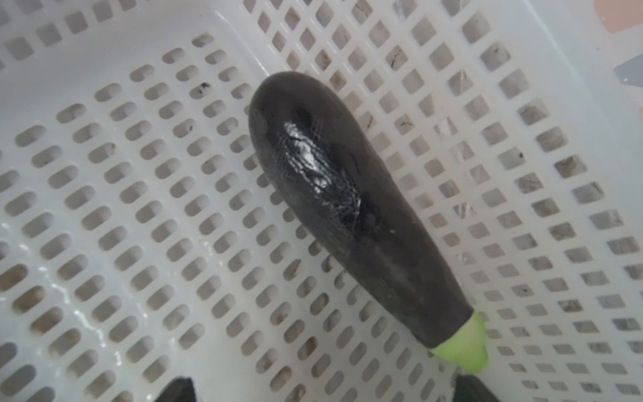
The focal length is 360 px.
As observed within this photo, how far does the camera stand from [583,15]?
25.8 centimetres

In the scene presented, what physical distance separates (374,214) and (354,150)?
25 mm

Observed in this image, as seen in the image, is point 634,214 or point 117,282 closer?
point 634,214

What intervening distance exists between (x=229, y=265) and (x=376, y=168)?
77 mm

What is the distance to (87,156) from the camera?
5.81 inches

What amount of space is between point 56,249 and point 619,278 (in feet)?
0.686

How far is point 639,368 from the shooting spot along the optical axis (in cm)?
14.1

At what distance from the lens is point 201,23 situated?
174 mm

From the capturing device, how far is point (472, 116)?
127 mm

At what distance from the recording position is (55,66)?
0.143 m

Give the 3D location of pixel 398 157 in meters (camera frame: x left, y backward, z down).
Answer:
(-0.034, -0.156, -0.018)

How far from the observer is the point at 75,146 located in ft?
0.481

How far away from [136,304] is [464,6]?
157mm

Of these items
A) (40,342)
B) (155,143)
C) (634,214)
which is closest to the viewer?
(634,214)

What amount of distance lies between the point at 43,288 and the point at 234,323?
72 mm

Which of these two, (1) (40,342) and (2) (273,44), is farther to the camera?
(2) (273,44)

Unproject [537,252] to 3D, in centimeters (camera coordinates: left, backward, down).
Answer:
(-8.6, -14.0, 1.9)

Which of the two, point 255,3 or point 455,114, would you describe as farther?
point 255,3

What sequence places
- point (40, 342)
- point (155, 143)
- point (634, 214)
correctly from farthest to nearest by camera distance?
point (155, 143) → point (40, 342) → point (634, 214)

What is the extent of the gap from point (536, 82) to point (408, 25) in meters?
0.046

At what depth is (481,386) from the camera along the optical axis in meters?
0.086

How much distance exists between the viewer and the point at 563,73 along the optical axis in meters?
0.104

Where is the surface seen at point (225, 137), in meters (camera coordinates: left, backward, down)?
(0.046, -0.169, -0.029)
